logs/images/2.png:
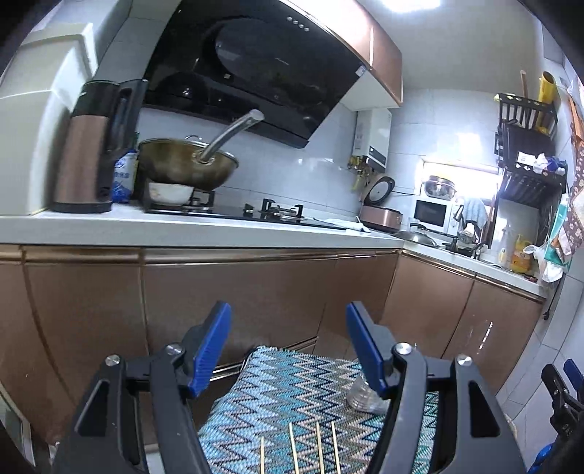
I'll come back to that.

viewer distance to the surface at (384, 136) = 151.6 cm.
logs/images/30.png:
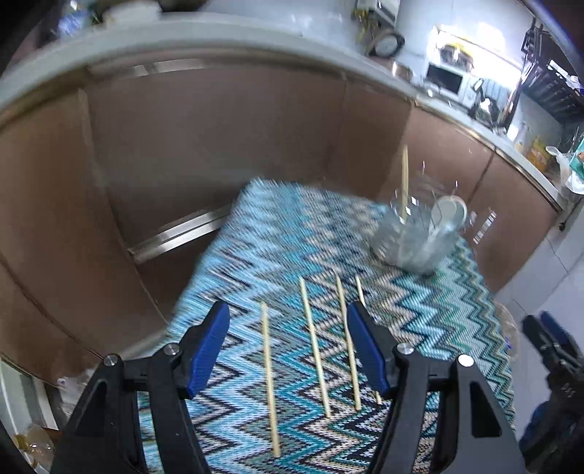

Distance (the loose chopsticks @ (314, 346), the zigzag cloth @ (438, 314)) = 23.2 cm.
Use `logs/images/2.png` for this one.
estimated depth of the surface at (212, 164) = 53.8 cm.
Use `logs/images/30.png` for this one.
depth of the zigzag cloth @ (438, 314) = 30.9 cm.
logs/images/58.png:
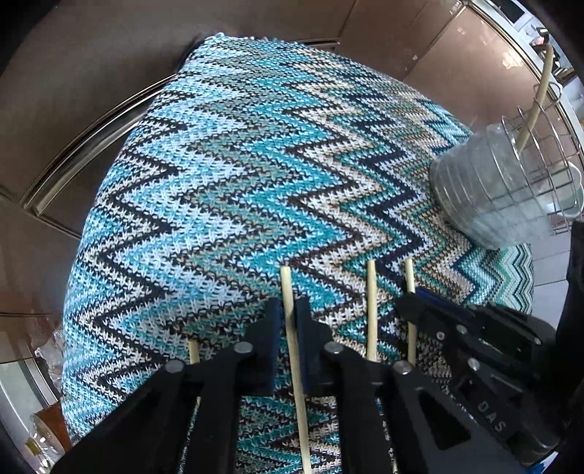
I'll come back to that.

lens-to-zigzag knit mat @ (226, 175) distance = 13.3 cm.
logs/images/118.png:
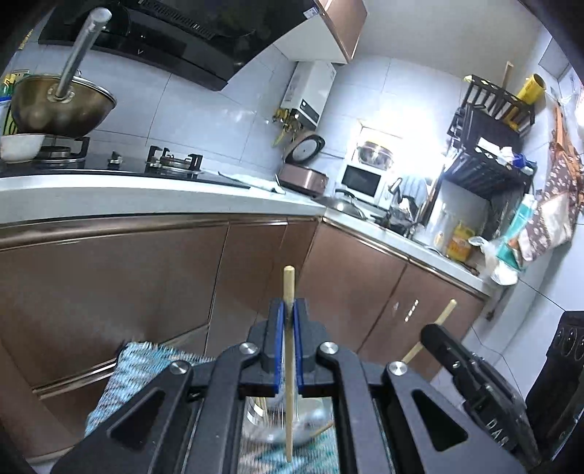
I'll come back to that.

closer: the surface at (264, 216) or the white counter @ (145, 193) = The white counter @ (145, 193).
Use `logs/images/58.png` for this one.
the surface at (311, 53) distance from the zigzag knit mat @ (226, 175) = 18.9 cm.
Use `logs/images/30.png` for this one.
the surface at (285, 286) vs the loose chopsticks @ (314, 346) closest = The loose chopsticks @ (314, 346).
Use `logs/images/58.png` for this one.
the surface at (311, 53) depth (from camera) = 18.1 cm.
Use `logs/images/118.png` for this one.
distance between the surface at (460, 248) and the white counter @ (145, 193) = 153.5 cm.
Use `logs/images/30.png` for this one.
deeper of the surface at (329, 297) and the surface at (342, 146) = The surface at (342, 146).
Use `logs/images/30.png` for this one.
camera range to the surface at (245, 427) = 17.2 cm.
